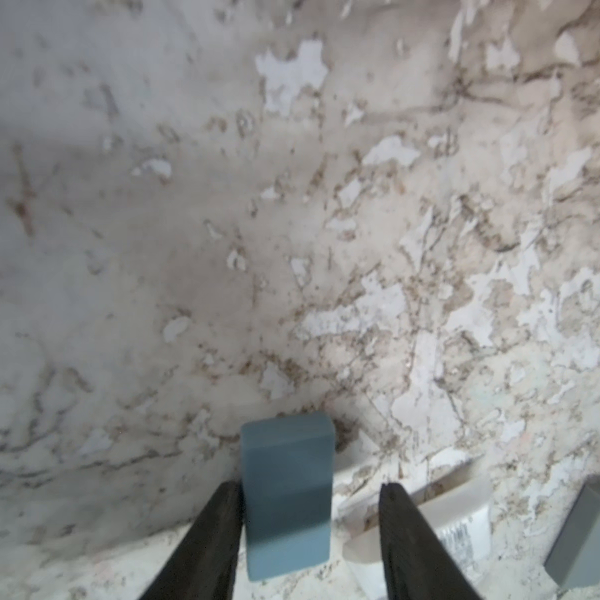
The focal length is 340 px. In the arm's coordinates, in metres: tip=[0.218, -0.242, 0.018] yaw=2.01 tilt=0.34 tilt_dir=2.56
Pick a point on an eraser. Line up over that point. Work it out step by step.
Eraser: pixel (286, 498)
Where the gripper would land: (308, 496)
Gap right in the image ≈ -0.007 m
Gap up in the image ≈ 0.003 m
Image right, in the arm's axes = (cos(yaw), sin(yaw)) = (cos(2.01), sin(2.01)) = (-0.425, 0.905)
Image up, in the arm's axes = (-sin(yaw), cos(yaw)) = (-0.905, -0.425)
Move = gap right × image right + gap up × image up = -0.007 × (-0.425, 0.905) + 0.003 × (-0.905, -0.425) = (0.000, -0.008) m
New position = tip + move = (0.218, -0.242) + (0.000, -0.008) = (0.218, -0.250) m
Length of the move = √(0.000² + (-0.008)²) = 0.008 m
Lined up before moving (within 0.02 m)? 0.008 < 0.02, so yes
